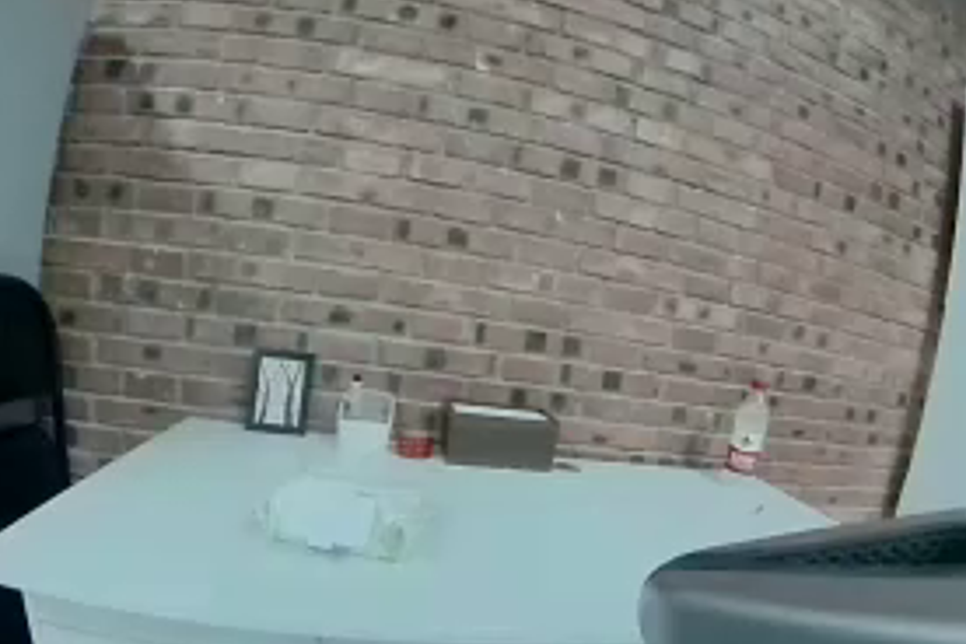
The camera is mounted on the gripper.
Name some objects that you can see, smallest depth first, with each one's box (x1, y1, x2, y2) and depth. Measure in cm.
black picture frame: [245, 346, 315, 434]; 91.0 cm
brown box: [441, 402, 560, 472]; 91.5 cm
plastic bottle: [336, 374, 396, 458]; 96.4 cm
plastic bottle: [724, 382, 770, 476]; 102.1 cm

